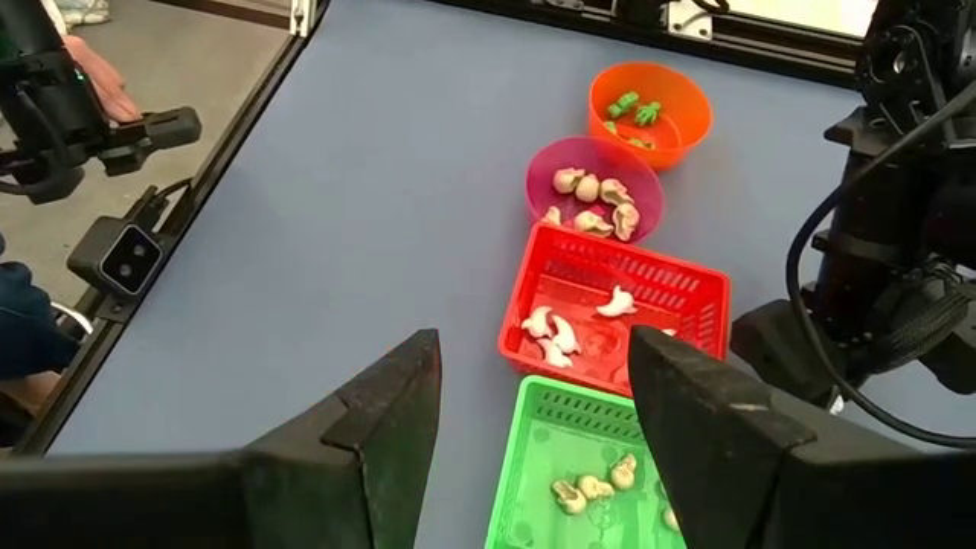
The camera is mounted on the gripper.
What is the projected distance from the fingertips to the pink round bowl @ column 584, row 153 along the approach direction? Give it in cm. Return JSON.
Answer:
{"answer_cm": 36.4}
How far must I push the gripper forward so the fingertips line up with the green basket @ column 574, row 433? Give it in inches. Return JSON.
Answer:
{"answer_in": 7.8}
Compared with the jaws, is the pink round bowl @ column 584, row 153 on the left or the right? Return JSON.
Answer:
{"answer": "right"}
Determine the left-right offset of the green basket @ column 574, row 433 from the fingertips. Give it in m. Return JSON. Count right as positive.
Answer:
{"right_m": 0.051}
